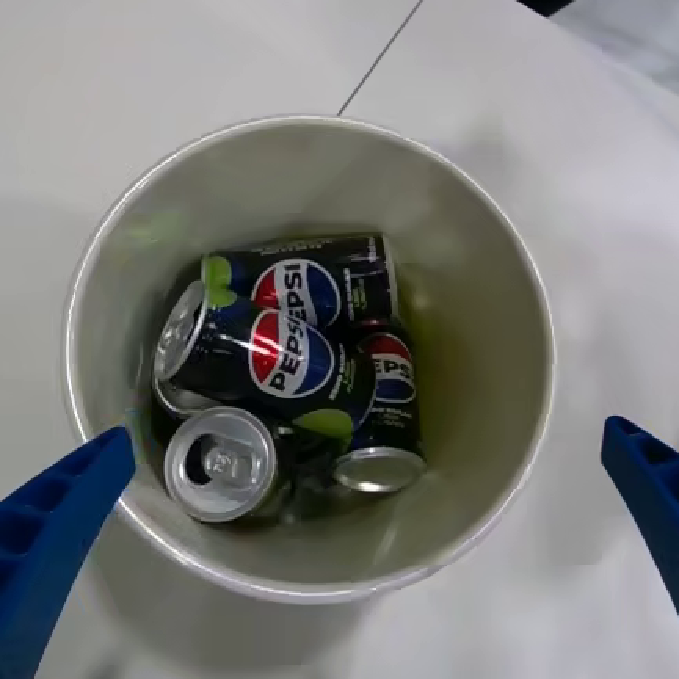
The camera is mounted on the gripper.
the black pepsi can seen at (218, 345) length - 11cm
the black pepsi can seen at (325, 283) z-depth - 34cm
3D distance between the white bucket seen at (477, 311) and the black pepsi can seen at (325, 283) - 8cm
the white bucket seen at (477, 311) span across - 20cm
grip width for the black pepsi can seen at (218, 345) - 5cm
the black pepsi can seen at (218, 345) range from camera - 29cm
